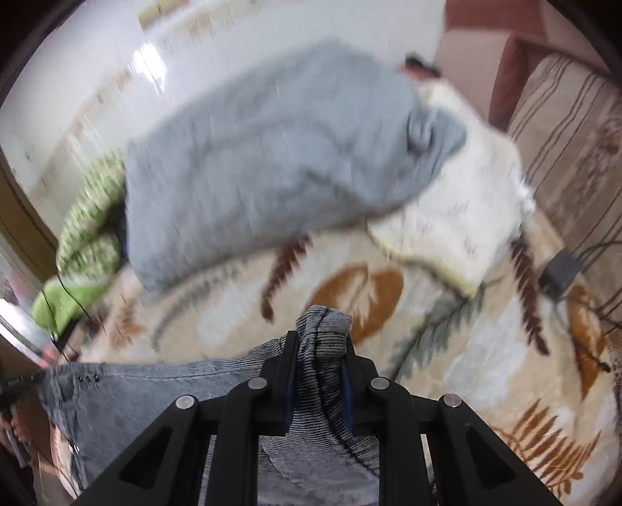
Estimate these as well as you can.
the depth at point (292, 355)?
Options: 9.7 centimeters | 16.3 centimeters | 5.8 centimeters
9.7 centimeters
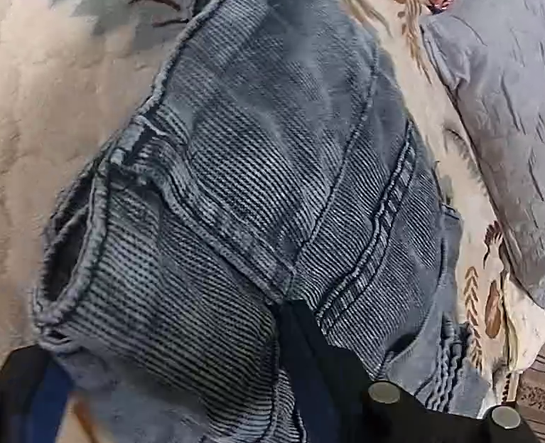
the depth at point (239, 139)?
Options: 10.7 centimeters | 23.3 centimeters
10.7 centimeters
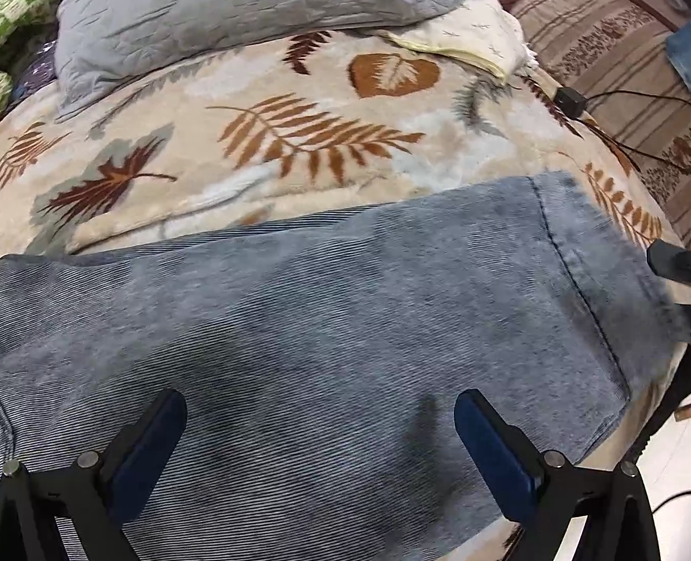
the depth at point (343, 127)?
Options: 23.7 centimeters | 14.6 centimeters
23.7 centimeters
